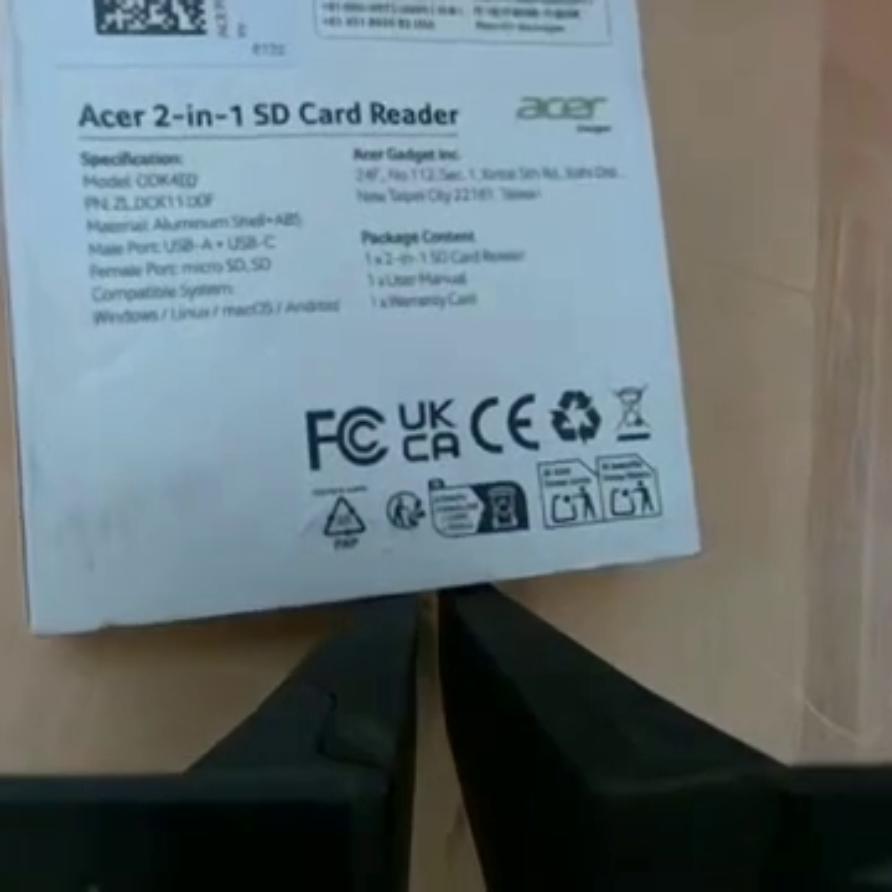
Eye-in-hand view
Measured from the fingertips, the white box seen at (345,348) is 39 mm away.
